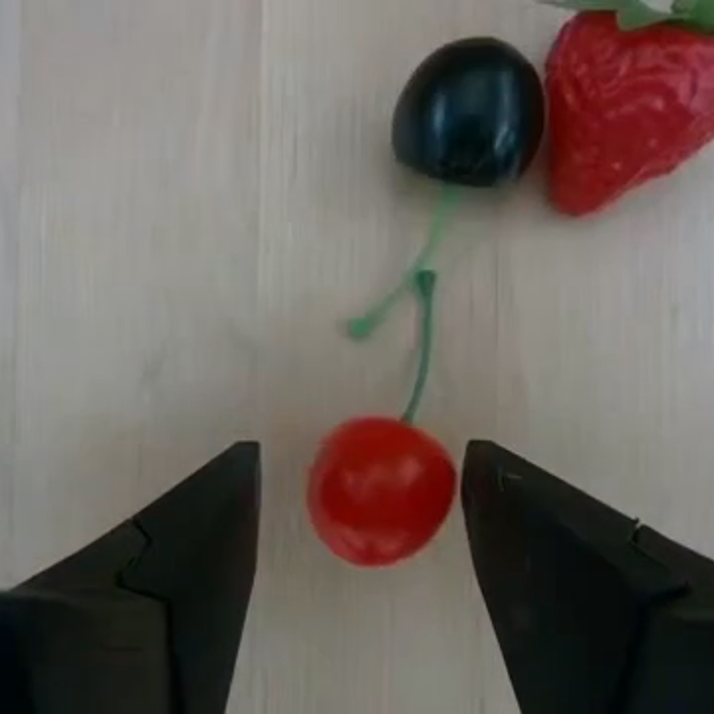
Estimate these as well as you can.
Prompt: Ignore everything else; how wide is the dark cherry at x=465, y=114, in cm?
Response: 2.5 centimetres

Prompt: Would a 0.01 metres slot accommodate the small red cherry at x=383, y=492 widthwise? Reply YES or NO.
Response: NO

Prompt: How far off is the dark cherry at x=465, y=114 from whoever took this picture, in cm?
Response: 10.7 centimetres

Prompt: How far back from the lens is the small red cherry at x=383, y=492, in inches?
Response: 4.1 inches

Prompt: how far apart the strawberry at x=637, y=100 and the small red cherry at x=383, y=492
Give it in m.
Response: 0.075 metres

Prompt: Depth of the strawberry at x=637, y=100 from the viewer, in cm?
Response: 10.1 centimetres

